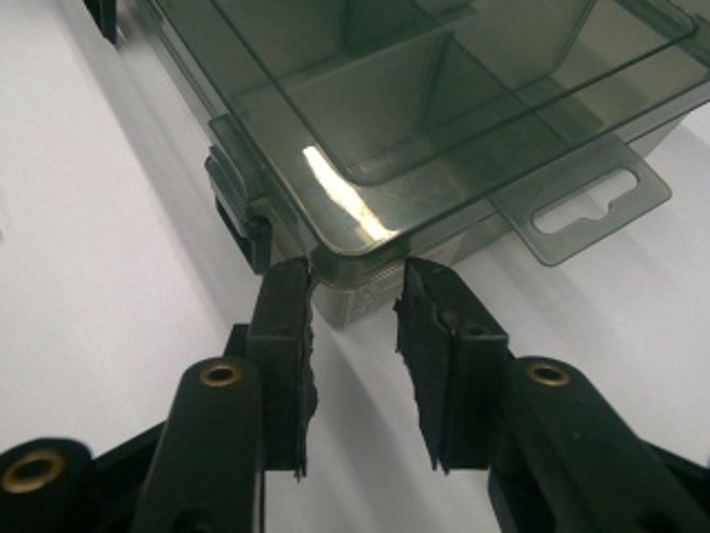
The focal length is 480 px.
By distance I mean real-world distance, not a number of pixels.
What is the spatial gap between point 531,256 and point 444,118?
5.8cm

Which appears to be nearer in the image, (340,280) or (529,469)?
(529,469)

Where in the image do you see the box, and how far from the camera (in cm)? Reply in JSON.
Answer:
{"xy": [467, 89], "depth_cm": 12.0}

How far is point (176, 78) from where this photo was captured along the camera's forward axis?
16.8 centimetres

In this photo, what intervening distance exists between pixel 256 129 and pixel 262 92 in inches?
0.47

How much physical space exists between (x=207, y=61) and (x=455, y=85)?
0.202 ft

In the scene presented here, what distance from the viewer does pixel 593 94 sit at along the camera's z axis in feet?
0.397

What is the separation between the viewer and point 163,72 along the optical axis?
0.176m

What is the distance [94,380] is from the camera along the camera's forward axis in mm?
120

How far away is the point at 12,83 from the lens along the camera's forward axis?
6.58 inches

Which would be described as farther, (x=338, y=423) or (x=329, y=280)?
(x=338, y=423)

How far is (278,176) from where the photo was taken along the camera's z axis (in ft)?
0.332

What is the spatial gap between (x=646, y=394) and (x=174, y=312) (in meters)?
0.130

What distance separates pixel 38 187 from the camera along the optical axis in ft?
0.481

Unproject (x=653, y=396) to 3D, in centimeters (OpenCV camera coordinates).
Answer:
(7.9, 3.5, 13.4)

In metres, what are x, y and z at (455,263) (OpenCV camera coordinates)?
(0.030, -0.001, 0.146)

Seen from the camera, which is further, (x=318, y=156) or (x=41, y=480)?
(x=318, y=156)

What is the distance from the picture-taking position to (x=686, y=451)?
12.8 centimetres
